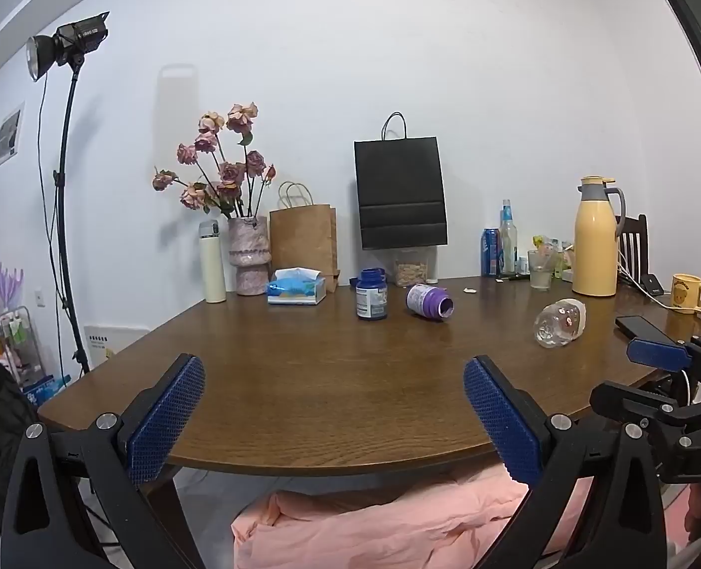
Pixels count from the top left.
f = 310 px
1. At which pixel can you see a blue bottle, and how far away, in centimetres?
column 370, row 293, 62 cm
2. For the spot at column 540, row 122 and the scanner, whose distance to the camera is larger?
not in the image
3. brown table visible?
yes
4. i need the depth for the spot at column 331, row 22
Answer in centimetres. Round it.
86 cm
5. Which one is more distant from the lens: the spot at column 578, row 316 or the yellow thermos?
the yellow thermos
